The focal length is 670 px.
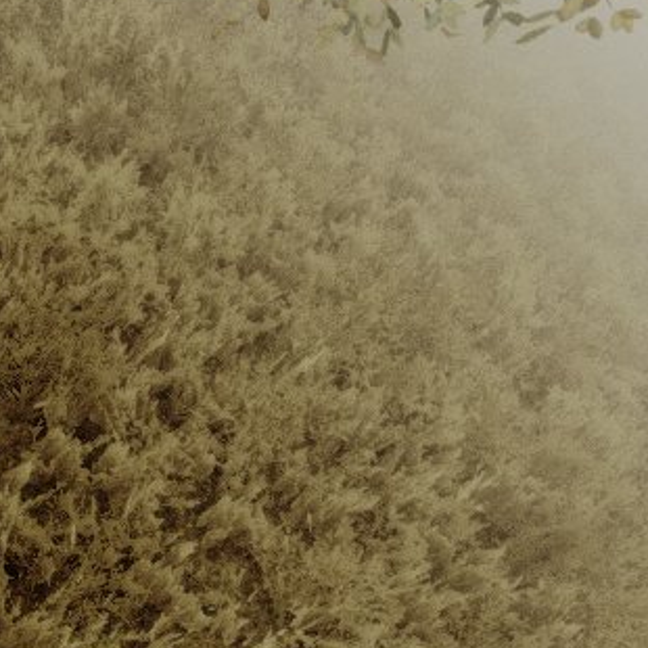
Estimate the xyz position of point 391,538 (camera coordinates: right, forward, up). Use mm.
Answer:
(337, 3715, -1164)

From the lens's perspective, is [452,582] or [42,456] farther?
[452,582]

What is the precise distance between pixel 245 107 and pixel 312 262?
86.4 inches

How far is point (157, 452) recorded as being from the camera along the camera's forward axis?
2902 mm

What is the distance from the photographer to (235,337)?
4032 mm

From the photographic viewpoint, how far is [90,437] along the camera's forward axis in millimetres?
3250

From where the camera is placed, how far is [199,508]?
133 inches

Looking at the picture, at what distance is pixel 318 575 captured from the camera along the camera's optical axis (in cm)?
301

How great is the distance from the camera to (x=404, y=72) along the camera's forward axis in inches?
349

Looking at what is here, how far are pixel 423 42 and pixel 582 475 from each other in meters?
7.82

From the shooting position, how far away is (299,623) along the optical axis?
3033 millimetres

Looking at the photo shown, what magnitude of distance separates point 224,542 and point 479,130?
674 cm

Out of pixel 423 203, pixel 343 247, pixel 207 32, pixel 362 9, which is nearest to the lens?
pixel 362 9

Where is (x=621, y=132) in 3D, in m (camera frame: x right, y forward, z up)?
(5.55, 14.08, 3.66)

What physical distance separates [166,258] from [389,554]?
2.18 m

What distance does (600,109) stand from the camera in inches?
533

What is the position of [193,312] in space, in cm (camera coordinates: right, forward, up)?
(-82, 399, 7)

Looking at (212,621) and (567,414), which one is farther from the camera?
(567,414)

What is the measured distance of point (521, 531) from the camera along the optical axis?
4.52 meters

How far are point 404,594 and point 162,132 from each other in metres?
3.60

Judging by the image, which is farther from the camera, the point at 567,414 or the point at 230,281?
the point at 567,414

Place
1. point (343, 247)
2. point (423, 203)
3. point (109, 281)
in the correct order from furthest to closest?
point (423, 203), point (343, 247), point (109, 281)

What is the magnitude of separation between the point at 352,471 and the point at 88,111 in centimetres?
311
